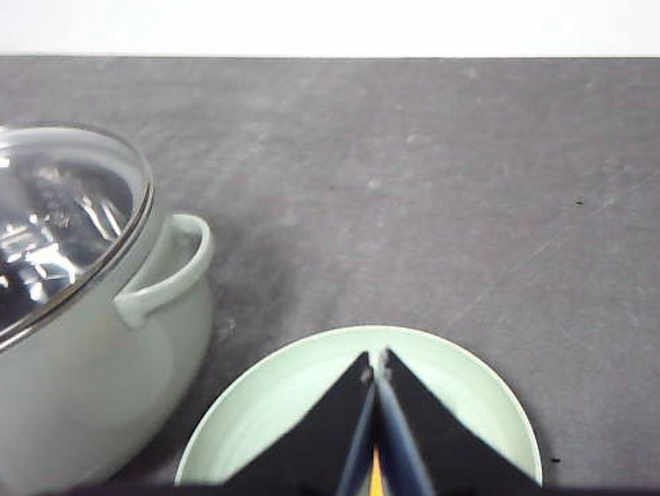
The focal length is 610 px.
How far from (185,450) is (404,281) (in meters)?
0.201

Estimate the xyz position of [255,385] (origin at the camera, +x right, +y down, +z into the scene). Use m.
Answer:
(-0.047, 0.088, 0.396)

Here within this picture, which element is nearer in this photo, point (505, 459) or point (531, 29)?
point (505, 459)

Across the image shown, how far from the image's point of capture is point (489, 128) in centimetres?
61.7

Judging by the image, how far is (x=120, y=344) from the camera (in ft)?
1.100

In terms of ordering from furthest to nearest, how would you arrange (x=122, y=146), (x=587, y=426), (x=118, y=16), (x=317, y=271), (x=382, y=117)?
(x=118, y=16)
(x=382, y=117)
(x=317, y=271)
(x=122, y=146)
(x=587, y=426)

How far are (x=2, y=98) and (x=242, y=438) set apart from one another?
2.330 feet

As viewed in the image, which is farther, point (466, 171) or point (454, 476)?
point (466, 171)

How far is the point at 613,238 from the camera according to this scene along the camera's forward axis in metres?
0.467

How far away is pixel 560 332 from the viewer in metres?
0.408

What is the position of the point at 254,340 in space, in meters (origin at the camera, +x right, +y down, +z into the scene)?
(-0.055, 0.068, 0.454)

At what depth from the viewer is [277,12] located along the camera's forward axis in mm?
807

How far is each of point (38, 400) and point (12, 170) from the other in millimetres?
203

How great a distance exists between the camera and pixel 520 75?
69.4cm

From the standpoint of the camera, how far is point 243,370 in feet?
1.429

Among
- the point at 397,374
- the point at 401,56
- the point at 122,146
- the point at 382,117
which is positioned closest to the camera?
the point at 397,374

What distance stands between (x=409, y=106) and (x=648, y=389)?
1.358 ft

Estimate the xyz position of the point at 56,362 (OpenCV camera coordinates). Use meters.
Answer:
(-0.131, 0.055, 0.308)

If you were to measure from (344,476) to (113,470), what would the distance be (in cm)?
32.3

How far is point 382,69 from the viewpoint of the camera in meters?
0.762

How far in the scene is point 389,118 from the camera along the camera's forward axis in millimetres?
665

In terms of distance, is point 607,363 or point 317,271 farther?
point 317,271

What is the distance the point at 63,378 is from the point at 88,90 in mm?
636
